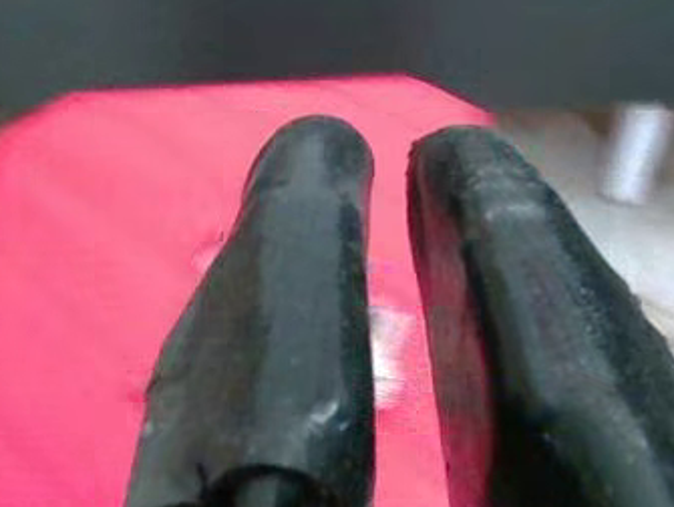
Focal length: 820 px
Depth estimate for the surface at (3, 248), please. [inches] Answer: 15.4 in
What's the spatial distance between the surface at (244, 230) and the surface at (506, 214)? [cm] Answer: 2.3 cm
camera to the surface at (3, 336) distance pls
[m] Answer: 0.354 m
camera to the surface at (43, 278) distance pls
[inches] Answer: 14.9 in
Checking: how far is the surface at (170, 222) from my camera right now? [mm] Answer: 406 mm
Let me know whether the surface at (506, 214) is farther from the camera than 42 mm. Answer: yes
